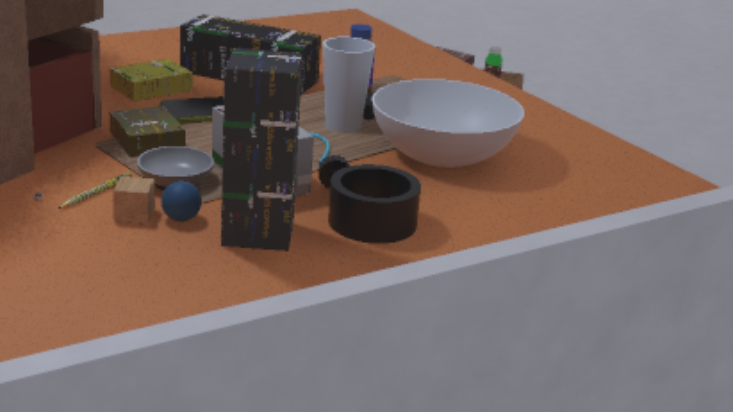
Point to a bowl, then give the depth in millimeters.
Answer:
[448,115], 1402 millimeters

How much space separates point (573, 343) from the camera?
854 mm

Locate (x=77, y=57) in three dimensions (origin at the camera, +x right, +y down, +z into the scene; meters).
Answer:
(-0.344, -0.176, 1.253)

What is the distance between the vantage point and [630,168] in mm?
1358

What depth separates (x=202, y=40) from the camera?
152.7cm

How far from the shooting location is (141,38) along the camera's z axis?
1.696 m

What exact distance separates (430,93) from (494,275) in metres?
0.662

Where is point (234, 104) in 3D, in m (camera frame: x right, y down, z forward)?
(-0.127, -0.098, 1.022)

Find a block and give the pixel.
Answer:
(134, 200)

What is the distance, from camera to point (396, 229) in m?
1.122

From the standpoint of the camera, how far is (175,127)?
50.79 inches

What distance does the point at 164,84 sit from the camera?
1.461 metres

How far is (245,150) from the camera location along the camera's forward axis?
3.422ft

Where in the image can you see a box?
[150, 79]

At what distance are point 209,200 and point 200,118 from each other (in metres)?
0.232

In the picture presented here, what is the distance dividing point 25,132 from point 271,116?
33.6cm
